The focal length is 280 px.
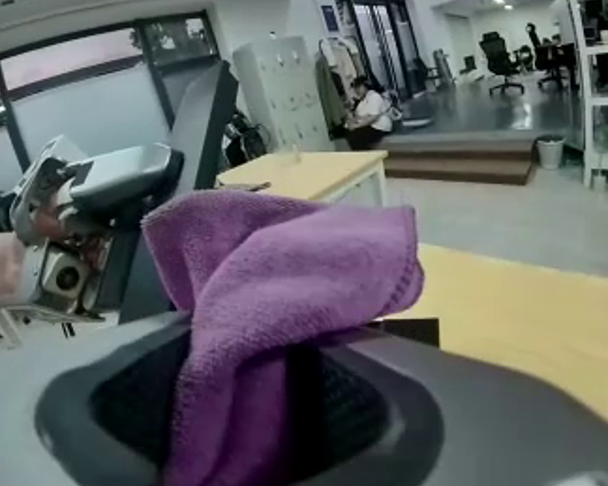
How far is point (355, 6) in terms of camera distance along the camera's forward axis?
13.894 ft

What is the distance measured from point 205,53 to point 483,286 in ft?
12.11

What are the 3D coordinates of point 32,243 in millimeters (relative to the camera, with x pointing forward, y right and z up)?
(155, -197, -10)

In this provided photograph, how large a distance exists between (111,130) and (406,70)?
590.0 cm

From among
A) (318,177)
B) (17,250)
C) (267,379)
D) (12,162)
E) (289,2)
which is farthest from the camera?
(289,2)

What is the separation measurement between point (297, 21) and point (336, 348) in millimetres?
4555

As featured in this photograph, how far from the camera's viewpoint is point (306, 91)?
322.9cm

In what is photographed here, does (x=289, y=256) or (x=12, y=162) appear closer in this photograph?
(x=289, y=256)

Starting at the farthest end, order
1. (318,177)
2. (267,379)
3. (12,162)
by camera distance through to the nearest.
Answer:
(12,162)
(318,177)
(267,379)

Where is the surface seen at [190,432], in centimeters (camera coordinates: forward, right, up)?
(8.3, -3.3, -6.3)

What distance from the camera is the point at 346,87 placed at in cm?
374.1

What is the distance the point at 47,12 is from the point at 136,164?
3.28m

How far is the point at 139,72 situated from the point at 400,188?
3106 mm

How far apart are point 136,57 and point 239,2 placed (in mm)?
1516

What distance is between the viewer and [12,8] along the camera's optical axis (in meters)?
1.14

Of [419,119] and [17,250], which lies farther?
[419,119]

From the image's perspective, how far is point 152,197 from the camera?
0.511ft

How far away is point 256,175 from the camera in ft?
4.90

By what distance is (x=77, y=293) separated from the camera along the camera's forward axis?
0.542 feet

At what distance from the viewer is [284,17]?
10.478 feet

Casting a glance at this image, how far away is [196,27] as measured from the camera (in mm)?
2683

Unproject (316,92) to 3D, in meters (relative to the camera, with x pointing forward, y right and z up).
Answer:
(3.356, 0.215, 1.902)

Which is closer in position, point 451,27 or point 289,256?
point 289,256
